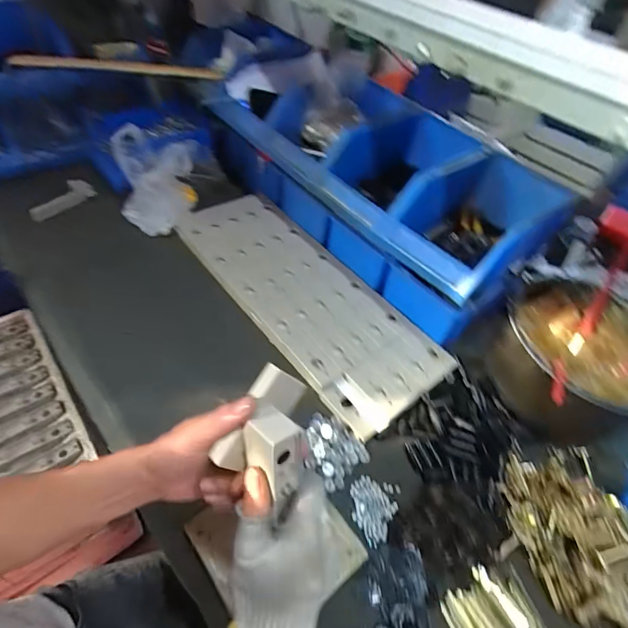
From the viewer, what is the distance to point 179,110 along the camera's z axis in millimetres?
871

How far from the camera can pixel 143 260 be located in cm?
80.4

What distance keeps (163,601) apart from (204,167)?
2.559 feet

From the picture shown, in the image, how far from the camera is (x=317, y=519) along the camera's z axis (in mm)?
332

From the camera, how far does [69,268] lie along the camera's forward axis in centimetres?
78.6

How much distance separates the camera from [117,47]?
807 mm

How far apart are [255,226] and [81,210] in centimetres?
35.9

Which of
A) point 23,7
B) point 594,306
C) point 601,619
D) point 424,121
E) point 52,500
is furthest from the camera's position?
point 23,7

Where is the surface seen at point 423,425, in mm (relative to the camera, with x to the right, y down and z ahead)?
(158, 161, 576)

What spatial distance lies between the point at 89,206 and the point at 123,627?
0.73 meters

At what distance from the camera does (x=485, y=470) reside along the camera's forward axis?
1.786 feet

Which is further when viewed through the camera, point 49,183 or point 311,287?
point 49,183

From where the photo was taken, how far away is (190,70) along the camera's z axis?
32.19 inches

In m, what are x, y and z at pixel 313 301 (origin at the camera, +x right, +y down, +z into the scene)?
(-0.001, -0.021, 0.702)

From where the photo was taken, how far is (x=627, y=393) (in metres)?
0.54

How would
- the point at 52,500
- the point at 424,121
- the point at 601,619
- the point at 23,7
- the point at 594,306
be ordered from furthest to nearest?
1. the point at 23,7
2. the point at 424,121
3. the point at 594,306
4. the point at 601,619
5. the point at 52,500

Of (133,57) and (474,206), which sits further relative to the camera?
(133,57)

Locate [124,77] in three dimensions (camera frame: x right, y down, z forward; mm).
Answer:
(-391, -489, 825)

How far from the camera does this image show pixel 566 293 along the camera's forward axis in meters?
0.64

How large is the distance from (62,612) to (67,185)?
2.455ft

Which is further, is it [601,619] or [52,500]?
[601,619]

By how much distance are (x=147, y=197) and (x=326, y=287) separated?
1.205 feet

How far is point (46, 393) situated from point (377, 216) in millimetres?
707
